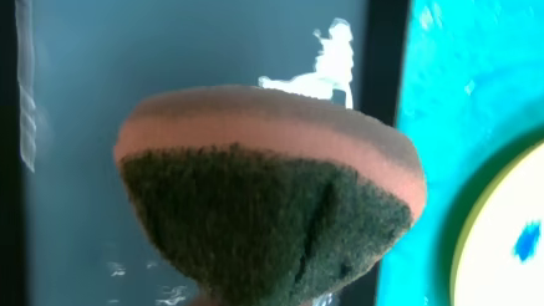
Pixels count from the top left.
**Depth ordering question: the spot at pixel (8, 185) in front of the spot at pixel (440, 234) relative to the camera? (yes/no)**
yes

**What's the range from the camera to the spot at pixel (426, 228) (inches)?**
9.0 inches

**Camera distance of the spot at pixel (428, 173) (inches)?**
8.9 inches

